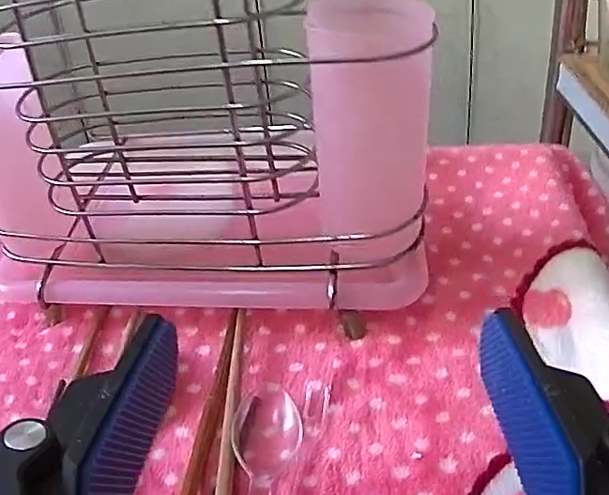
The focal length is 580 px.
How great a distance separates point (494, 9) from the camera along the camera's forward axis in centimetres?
96.2

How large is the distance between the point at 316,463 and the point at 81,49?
0.993 metres

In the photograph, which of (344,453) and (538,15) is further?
(538,15)

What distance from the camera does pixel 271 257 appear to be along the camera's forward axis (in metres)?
0.316

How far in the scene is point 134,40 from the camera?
1.011 metres

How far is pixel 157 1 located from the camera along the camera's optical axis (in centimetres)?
95.7

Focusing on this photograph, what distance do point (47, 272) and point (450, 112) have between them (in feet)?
3.105

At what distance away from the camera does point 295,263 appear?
31.3 cm

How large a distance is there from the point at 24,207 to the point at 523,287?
300 mm

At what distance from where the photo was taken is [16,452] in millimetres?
76

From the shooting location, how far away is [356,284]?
30.2 cm

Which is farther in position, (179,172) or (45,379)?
(179,172)

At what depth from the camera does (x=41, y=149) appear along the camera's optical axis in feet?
0.966

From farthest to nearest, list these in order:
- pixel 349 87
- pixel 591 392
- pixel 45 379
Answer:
pixel 45 379 > pixel 349 87 > pixel 591 392

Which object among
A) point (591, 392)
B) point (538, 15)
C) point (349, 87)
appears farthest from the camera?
point (538, 15)

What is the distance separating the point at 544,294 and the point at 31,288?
1.011 feet

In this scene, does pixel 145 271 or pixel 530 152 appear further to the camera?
pixel 530 152

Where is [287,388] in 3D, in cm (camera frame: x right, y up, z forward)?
(-0.9, -7.4, 29.9)

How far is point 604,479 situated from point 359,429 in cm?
21.1

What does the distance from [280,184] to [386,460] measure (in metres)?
0.187

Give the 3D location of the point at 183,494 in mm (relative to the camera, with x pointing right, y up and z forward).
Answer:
(-57, -117, 251)

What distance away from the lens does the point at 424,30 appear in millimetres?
229

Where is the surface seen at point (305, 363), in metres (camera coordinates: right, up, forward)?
(0.000, -0.063, 0.310)
